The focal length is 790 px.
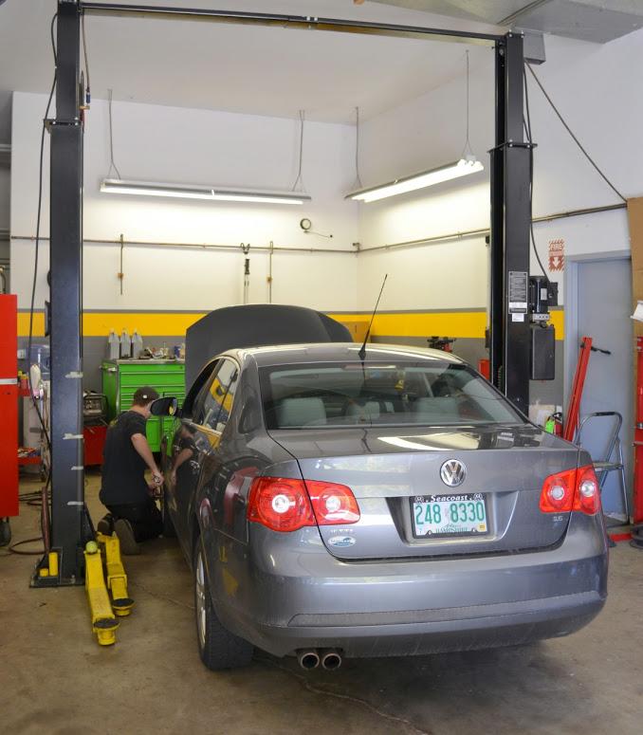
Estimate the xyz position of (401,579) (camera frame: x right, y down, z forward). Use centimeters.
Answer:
(25, 67, 251)

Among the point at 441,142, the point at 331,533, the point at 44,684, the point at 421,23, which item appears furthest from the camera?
the point at 441,142

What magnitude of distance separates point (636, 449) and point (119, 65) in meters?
6.29

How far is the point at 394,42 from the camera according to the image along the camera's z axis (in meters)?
7.45

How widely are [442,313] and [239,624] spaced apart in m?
6.61

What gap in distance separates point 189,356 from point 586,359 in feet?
10.6

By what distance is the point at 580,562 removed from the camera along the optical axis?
2.72 meters

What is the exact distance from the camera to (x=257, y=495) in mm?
2613

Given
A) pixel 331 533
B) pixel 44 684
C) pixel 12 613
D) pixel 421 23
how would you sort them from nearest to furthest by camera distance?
pixel 331 533
pixel 44 684
pixel 12 613
pixel 421 23

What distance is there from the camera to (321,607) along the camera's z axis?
2.48m

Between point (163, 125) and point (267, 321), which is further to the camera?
point (163, 125)

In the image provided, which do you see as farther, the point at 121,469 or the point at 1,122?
the point at 1,122

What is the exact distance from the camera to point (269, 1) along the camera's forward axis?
6.58 m

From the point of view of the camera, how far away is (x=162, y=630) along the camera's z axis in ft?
12.5

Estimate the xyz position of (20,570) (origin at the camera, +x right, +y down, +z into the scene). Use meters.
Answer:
(-1.83, 1.23, 4.81)

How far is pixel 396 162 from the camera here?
9.73m

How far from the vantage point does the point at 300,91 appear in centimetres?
911

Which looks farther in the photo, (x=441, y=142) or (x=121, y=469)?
(x=441, y=142)

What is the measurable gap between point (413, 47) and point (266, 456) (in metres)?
6.05

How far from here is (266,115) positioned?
1023 centimetres

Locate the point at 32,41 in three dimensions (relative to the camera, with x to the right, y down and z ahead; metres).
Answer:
(-2.74, -3.10, 7.52)

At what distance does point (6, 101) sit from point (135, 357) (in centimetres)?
346

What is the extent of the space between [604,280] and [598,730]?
14.9ft
